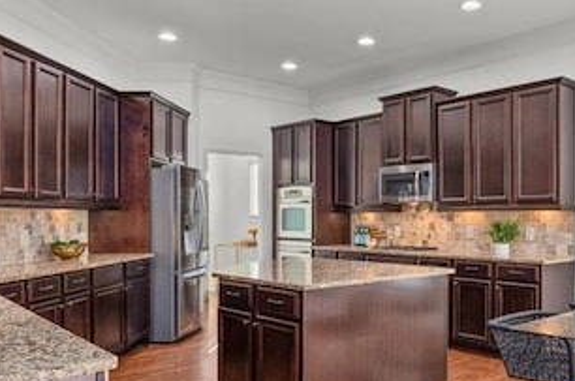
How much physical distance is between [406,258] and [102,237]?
304 centimetres

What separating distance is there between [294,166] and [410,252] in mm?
2311

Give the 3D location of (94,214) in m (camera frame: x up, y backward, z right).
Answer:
(-0.26, -5.86, -1.83)

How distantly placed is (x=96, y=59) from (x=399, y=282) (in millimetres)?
4335

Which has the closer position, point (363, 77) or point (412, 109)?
point (412, 109)

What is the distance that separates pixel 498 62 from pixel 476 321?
2.66 meters

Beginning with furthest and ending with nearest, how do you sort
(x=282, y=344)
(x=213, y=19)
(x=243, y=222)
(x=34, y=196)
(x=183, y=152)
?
(x=243, y=222), (x=183, y=152), (x=213, y=19), (x=34, y=196), (x=282, y=344)

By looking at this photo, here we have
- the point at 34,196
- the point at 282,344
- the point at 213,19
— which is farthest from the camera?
the point at 213,19

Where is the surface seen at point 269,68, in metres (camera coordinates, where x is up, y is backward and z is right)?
(1.50, -7.07, -0.16)

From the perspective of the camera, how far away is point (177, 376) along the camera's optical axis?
14.6ft

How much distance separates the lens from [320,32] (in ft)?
18.4

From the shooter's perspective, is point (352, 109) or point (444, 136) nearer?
point (444, 136)

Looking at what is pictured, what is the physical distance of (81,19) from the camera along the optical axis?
18.1 ft

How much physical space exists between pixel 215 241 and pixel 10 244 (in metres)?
4.04

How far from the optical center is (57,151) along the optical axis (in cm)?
468

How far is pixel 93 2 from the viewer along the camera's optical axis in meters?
5.07

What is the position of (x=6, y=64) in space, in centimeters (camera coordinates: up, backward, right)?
(82, -412, -181)

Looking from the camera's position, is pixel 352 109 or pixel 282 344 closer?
pixel 282 344

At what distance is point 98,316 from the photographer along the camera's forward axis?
15.5 feet

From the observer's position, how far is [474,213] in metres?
5.67

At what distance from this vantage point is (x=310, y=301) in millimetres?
2940

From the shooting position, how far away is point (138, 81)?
6942 mm

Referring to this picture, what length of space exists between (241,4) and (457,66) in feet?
8.12
